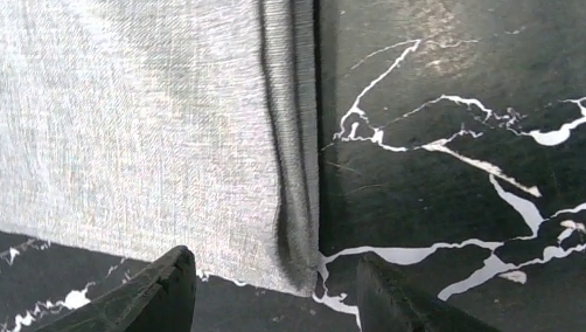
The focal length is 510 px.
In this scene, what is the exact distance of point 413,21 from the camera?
156 mm

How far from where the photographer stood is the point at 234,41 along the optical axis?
0.168 metres

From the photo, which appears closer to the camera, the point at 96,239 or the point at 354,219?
the point at 354,219

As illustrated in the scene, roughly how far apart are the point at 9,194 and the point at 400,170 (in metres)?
0.202

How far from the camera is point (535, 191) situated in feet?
0.493

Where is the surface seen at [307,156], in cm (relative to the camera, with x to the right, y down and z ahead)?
(0.5, -0.3, 17.5)

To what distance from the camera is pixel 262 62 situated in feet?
0.529

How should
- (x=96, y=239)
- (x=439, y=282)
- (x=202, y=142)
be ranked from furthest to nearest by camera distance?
(x=96, y=239)
(x=202, y=142)
(x=439, y=282)

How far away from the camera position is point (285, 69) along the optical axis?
16.1cm

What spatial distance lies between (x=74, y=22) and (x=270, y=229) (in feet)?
0.402

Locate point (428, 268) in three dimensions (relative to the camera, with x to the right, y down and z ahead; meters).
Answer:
(0.046, 0.035, 0.170)

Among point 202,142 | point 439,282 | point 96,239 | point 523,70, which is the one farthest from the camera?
point 96,239

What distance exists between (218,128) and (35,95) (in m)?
0.107

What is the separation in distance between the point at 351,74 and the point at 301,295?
0.080m

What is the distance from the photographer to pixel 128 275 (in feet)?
0.779

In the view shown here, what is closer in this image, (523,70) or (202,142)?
(523,70)

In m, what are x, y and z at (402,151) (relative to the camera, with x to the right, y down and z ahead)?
(0.035, -0.005, 0.166)

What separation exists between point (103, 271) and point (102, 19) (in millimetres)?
119

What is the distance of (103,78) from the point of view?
21.2 cm

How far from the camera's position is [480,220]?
0.159 meters

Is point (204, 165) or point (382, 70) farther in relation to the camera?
point (204, 165)

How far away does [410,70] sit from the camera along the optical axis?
6.27 inches

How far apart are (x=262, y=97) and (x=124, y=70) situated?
7.2 centimetres
